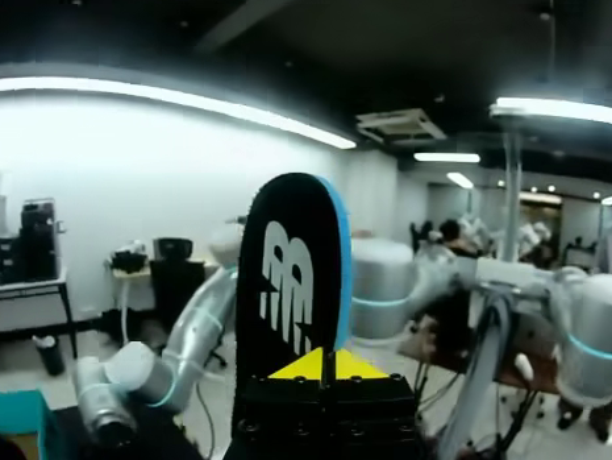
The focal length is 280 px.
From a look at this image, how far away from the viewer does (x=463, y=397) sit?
26.04 inches

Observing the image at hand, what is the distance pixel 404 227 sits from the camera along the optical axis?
21.282ft

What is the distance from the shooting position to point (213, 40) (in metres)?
2.14

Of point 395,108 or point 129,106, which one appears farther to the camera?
point 395,108

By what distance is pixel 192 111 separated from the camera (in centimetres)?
298.8

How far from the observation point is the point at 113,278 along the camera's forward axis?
242.3cm

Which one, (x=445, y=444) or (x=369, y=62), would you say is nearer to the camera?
(x=445, y=444)

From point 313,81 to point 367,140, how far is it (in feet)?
5.18

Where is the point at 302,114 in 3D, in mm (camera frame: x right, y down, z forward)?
(-82, -1665, 3758)

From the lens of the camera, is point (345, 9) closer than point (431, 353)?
No

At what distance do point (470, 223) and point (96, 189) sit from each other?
438.9cm

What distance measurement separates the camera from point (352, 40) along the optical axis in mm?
2611

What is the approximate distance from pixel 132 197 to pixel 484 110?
15.834 ft

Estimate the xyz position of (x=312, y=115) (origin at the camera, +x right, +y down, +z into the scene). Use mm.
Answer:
(71, -1710, 3907)

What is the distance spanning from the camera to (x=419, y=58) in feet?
8.87

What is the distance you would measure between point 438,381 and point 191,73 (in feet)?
12.79

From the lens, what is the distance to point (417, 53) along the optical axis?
8.519 feet
